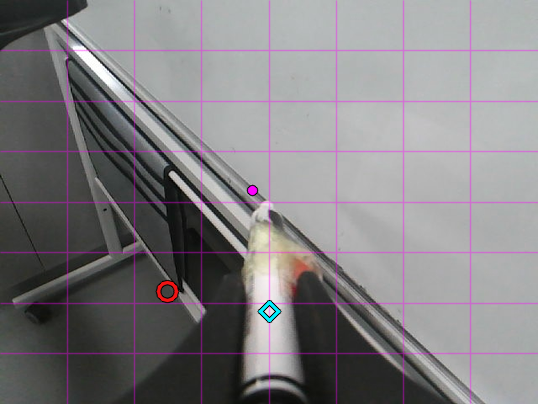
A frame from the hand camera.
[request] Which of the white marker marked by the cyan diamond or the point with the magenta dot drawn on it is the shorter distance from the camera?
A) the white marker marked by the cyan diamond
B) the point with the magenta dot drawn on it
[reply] A
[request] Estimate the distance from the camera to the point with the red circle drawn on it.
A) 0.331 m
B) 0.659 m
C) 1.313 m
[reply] C
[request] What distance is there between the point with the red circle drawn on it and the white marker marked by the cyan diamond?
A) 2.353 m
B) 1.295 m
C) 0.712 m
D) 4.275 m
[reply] B
